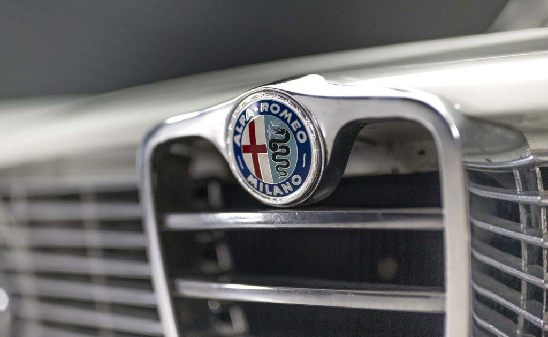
Question: At what distance from the camera does the chrome badge bezel at [311, 137] appear (millimeters)?
Answer: around 412 millimeters

Question: At what distance from the camera does the circular badge at [274, 148] appear (millimeters)?
Answer: around 419 millimeters

Question: At what distance from the camera does the grille opening at [361, 185] appear (millimeters)?
Answer: around 448 millimeters

Question: At what distance from the camera does the horizontal grille slat at [309, 219] appear (millimeters)?
Answer: around 432 millimeters

Question: At what distance from the camera does the surface at [371, 257] appear (millimeters)?
Answer: around 455 millimeters

Question: At what distance from the camera does the surface at [346, 96] appear (millimeters)?
Answer: around 411 millimeters

Question: What's the range from the camera to the surface at [118, 59] (millimeters)?
Answer: around 541 millimeters

